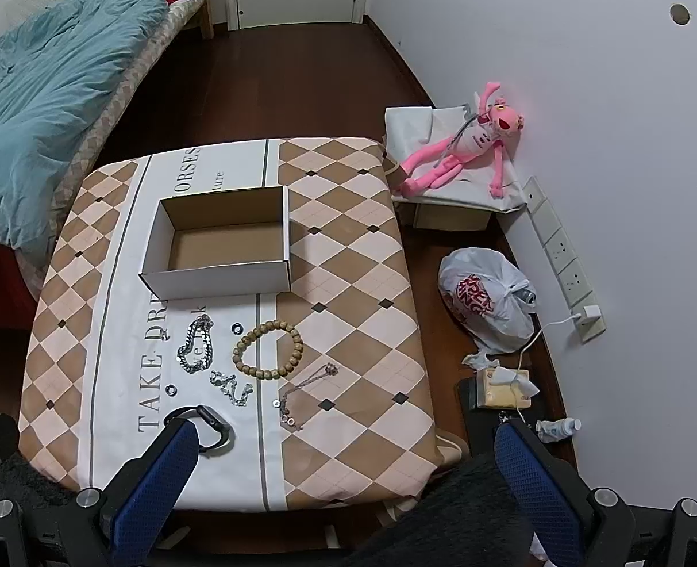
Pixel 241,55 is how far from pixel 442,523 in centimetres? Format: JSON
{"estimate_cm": 221}
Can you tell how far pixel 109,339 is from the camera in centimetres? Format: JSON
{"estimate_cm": 38}
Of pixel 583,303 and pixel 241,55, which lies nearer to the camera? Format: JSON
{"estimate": "pixel 583,303"}
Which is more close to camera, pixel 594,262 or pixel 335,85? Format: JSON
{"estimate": "pixel 594,262"}
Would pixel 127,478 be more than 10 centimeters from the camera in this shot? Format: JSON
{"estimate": false}
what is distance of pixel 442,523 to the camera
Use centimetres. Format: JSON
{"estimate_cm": 31}
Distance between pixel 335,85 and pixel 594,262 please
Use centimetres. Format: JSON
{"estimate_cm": 138}
